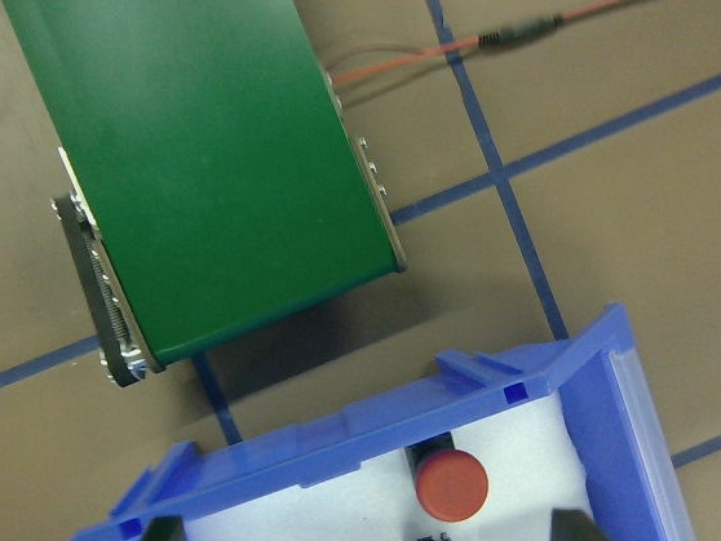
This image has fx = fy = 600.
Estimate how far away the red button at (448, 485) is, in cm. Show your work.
True size ≈ 4.1 cm
Endpoints: (415, 485), (487, 485)
Apparent size = 487 − 415 = 72 px
Depth = focal length × true size ÷ apparent size = 600 × 4.1 ÷ 72 = 34.2 cm
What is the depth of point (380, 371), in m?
0.416
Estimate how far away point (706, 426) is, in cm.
42.6
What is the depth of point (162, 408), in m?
0.412
